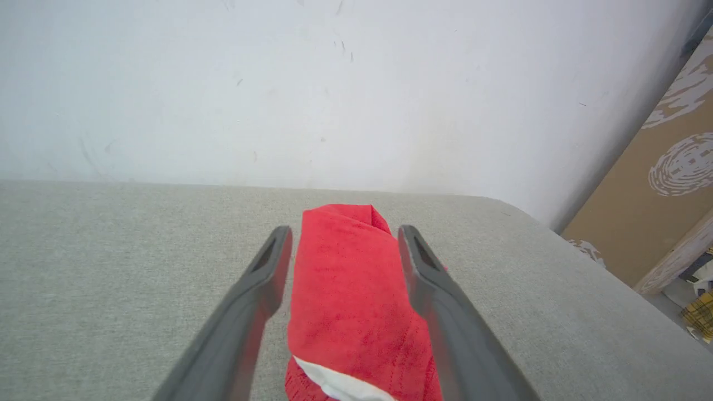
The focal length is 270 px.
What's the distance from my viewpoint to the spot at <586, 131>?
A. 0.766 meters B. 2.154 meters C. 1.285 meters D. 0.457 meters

A. 0.766 meters

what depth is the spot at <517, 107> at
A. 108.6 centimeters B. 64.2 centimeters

B. 64.2 centimeters

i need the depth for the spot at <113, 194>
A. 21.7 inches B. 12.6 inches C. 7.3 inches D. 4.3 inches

B. 12.6 inches

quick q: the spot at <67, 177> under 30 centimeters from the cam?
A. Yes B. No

B. No

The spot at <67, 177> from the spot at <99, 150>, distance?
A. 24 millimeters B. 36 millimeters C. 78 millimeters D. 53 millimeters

C. 78 millimeters

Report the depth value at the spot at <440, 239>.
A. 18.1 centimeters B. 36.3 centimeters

B. 36.3 centimeters

